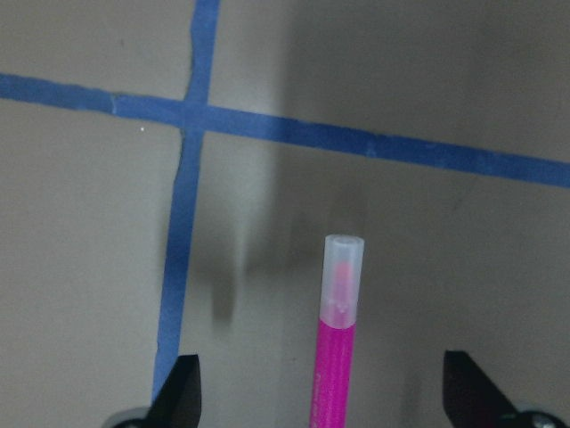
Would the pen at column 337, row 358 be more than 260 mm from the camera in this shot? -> No.
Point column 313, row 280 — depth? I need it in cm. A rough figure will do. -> Roughly 18 cm.
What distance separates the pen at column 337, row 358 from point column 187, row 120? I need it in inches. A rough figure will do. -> Roughly 5 in.
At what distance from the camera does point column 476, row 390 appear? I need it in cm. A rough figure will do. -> Roughly 12 cm.
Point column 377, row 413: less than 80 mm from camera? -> No.
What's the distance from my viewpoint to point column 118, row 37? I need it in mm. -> Roughly 160 mm.
